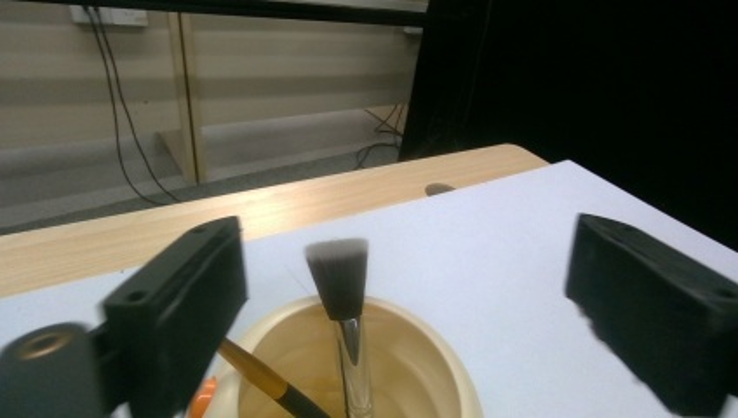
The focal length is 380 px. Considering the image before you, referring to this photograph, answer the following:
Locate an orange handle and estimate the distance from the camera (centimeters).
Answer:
(263, 377), 12.9 centimeters

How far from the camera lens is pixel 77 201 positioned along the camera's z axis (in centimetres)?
126.5

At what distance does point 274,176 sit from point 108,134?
0.63 m

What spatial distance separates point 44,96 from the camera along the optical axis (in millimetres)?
1041

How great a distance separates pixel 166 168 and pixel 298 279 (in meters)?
1.33

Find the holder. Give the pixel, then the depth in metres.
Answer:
(436, 366), 0.155 metres

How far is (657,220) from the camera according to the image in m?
0.48

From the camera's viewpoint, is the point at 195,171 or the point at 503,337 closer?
the point at 503,337

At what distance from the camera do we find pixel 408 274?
1.060 feet

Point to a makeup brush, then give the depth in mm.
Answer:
(343, 289), 145 mm

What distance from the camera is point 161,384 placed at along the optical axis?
0.209ft

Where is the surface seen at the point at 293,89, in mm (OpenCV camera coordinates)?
(-306, -480, 1513)

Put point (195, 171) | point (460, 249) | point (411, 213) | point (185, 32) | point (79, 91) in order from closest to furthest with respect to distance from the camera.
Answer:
point (460, 249) < point (411, 213) < point (79, 91) < point (185, 32) < point (195, 171)

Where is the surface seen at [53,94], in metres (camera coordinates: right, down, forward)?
(-0.885, -0.320, 1.048)

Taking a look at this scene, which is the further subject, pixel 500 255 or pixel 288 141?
pixel 288 141

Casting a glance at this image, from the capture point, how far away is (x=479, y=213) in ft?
1.38

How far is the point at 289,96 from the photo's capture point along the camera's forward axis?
1519 mm

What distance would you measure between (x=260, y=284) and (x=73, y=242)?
0.17 metres

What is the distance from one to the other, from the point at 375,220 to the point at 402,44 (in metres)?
1.54

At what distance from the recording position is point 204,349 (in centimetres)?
7.8
